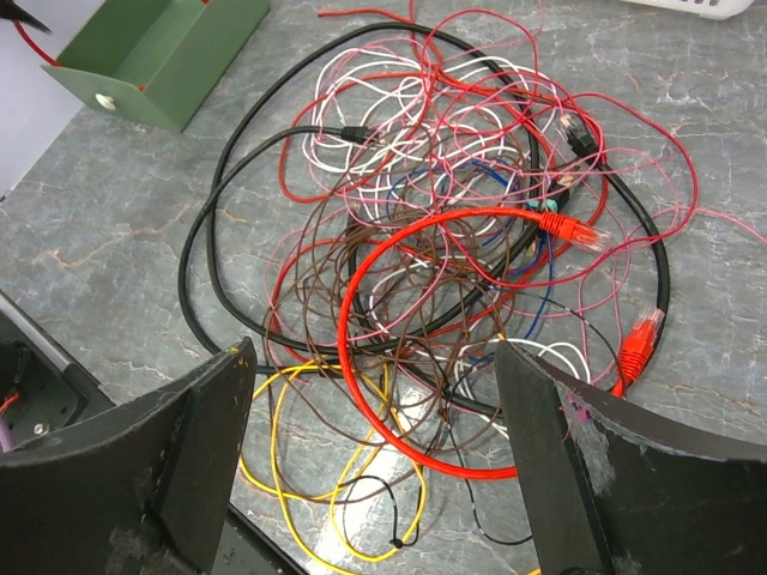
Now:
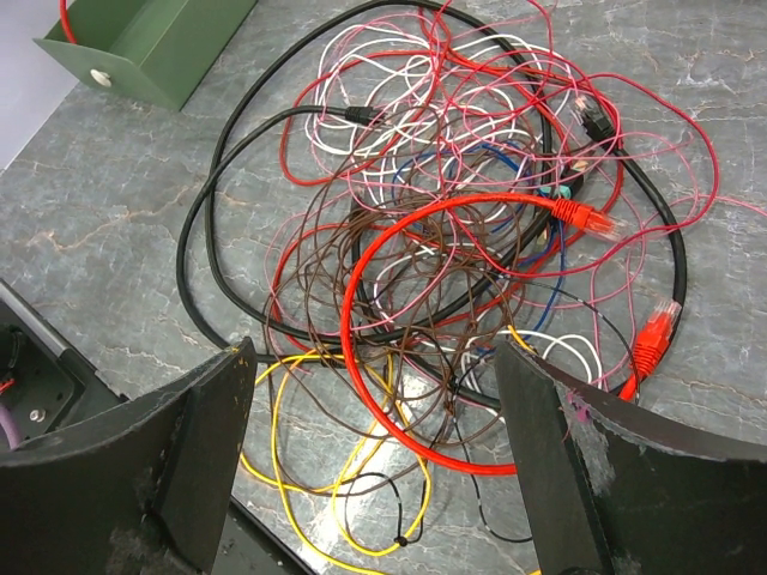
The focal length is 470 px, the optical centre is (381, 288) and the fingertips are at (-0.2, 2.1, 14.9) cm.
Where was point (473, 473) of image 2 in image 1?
[468, 478]
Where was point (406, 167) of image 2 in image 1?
[400, 183]
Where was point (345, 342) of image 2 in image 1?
[342, 352]
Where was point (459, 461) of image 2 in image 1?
[454, 467]
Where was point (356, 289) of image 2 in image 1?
[352, 301]
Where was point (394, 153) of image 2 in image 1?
[389, 171]
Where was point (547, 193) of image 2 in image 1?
[534, 207]
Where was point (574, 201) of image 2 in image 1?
[561, 214]
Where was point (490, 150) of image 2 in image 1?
[480, 166]
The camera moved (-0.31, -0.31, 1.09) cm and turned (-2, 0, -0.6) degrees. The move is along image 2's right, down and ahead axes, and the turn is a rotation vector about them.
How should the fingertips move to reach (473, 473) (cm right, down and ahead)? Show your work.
In image 1: (468, 478)
Lens distortion: small
With the camera's turn undone = (468, 478) rotated by (2, 0, 0.6) degrees = (465, 460)
Parallax in y = 460 − 473 = -13 px
Pixels from centre = 460 − 288 = 172 px
Depth = (focal length × move down − pixels from centre × move ahead) ÷ parallax = (470 × (-0.31) − 172 × 1.09) ÷ (-13) = (-145.7 − 187.48) ÷ (-13) = -333.18 ÷ (-13) = 25.6 cm
Right of the camera ≈ 5.1 cm
Down from the camera ≈ 10.2 cm
From the fingertips = (right, down, depth) − fingertips = (5.1, 10.2, 25.6) − (-0.2, 2.1, 14.9) = (5.3, 8.1, 10.7) cm
Would closing now pinch that exact spot? no
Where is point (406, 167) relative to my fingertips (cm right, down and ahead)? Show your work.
In image 1: (400, 183)
Lens distortion: small
With the camera's turn undone = (400, 183) rotated by (2, 0, 0.6) degrees = (401, 166)
Parallax in x = 401 − 406 = -5 px, too small to triangulate
Depth by eye ≈ 36.1 cm
Right of the camera = (x − centre x) × depth ÷ focal length = (406 − 381) × 36.1 ÷ 470 = 1.9 cm
Down from the camera = (y − centre y) × depth ÷ focal length = (167 − 288) × 36.1 ÷ 470 = -9.3 cm
From the fingertips = (right, down, depth) − fingertips = (1.9, -9.3, 36.1) − (-0.2, 2.1, 14.9) = (2.1, -11.4, 21.2) cm
Would closing now pinch that exact spot? no
